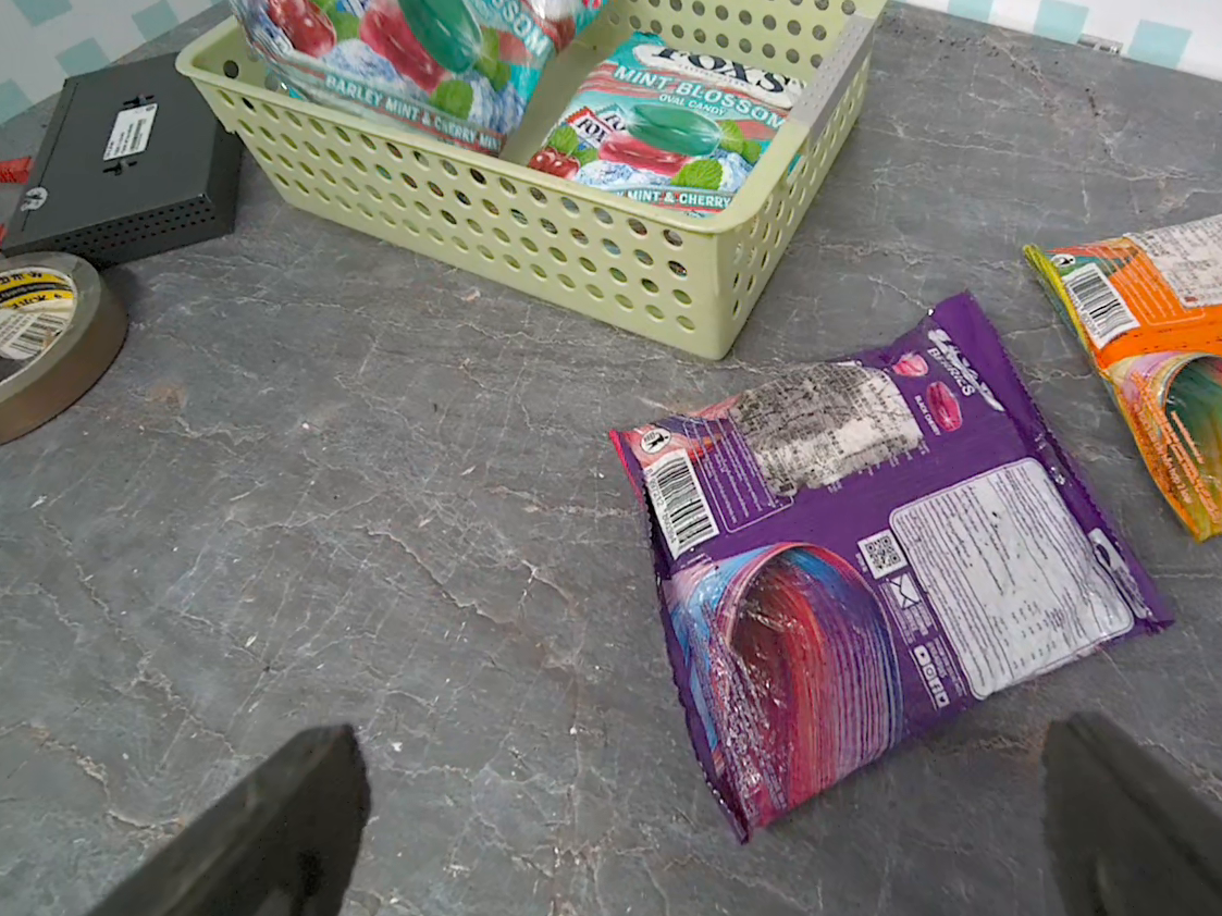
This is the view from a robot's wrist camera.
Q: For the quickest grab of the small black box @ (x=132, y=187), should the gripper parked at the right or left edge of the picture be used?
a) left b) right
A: a) left
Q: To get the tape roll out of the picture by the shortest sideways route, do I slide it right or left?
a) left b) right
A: a) left
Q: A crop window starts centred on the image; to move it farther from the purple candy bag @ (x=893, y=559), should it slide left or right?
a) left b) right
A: a) left
